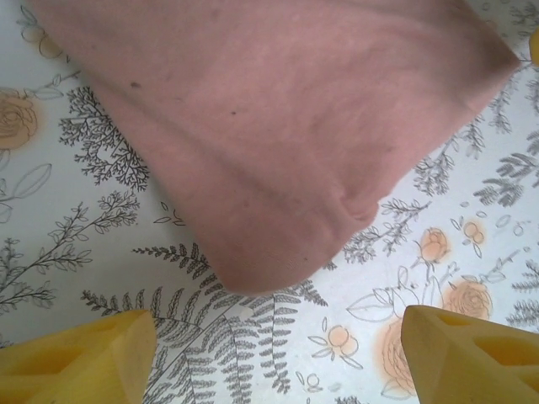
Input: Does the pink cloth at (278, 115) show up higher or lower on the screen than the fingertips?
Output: higher
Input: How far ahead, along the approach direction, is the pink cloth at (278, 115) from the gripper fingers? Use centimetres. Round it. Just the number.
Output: 9
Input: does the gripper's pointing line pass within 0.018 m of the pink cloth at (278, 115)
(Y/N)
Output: N
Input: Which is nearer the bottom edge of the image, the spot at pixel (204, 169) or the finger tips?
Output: the finger tips
